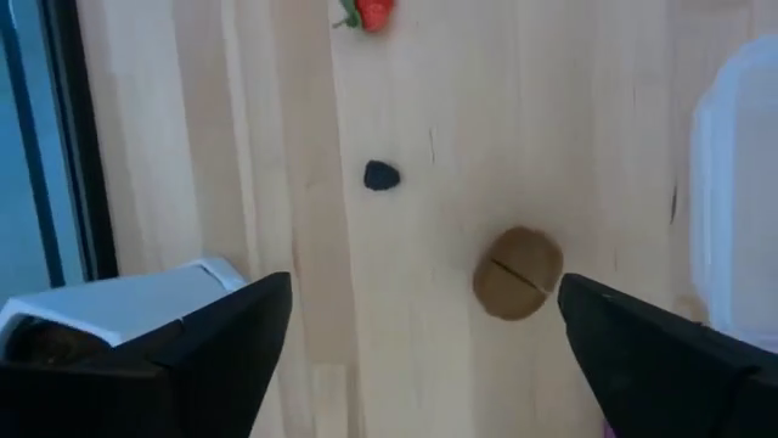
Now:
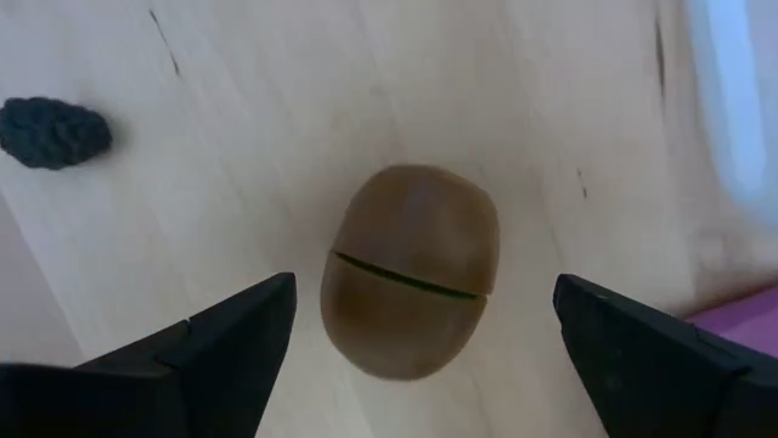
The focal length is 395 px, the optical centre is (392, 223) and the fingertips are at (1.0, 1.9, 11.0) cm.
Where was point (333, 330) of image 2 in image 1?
[479, 287]
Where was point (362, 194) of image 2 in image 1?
[505, 235]
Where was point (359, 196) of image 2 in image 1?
[503, 235]
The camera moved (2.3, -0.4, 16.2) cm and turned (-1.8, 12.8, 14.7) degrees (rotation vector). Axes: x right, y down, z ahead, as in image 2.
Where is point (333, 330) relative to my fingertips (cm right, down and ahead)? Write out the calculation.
In image 1: (479, 287)
Lens distortion: small
Without the rotation = (479, 287) rotated by (1.8, -12.8, -14.7) degrees = (401, 261)
Disparity in y = 261 - 330 = -69 px
Pixels from centre = 261 - 223 = 38 px
Depth = (focal length * move down - pixels from centre * move ahead) / disparity = (395 * (-0.4) - 38 * 16.2) / (-69) = (-158 - 615.6) / (-69) = -773.6 / (-69) = 11.2 cm
Right of the camera = (x - centre x) * depth / focal length = (333 - 392) * 11.2 / 395 = -1.7 cm
Down from the camera = (y - centre y) * depth / focal length = (330 - 223) * 11.2 / 395 = 3.0 cm
From the fingertips = (right, down, depth) - fingertips = (-1.7, 3.0, 11.2) - (1.0, 1.9, 11.0) = (-2.7, 1.1, 0.2) cm
Between the fingers? maybe
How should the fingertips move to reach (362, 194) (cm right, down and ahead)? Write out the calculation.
In image 1: (505, 235)
Lens distortion: small
Without the rotation = (505, 235) rotated by (1.8, -12.8, -14.7) degrees = (413, 205)
Disparity in x = 413 - 362 = 51 px
Pixels from centre = 413 - 392 = 21 px
Depth = (focal length * move right - pixels from centre * move ahead) / disparity = (395 * 2.3 - 21 * 16.2) / 51 = (908.5 - 340.2) / 51 = 568.3 / 51 = 11.1 cm
Right of the camera = (x - centre x) * depth / focal length = (362 - 392) * 11.1 / 395 = -0.8 cm
Down from the camera = (y - centre y) * depth / focal length = (194 - 223) * 11.1 / 395 = -0.8 cm
From the fingertips = (right, down, depth) - fingertips = (-0.8, -0.8, 11.1) - (1.0, 1.9, 11.0) = (-1.8, -2.7, 0.1) cm
Between the fingers? no
